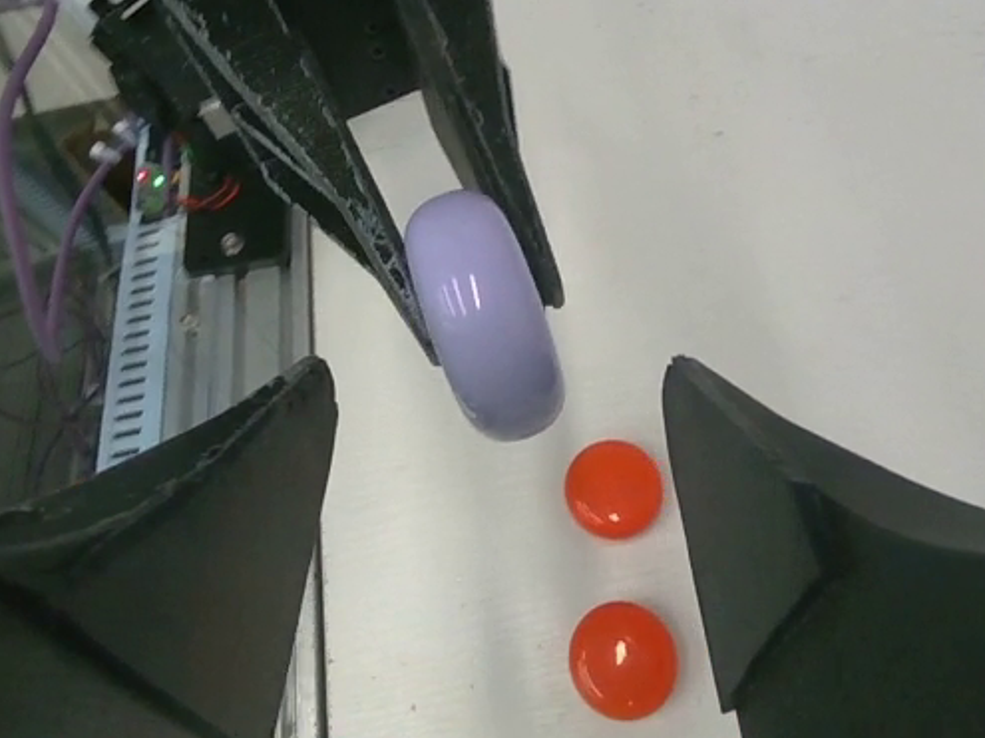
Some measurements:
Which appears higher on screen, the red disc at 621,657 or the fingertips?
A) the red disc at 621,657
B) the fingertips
B) the fingertips

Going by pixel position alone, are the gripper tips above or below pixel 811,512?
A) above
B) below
A) above

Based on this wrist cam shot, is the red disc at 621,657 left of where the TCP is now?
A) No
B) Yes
A) No

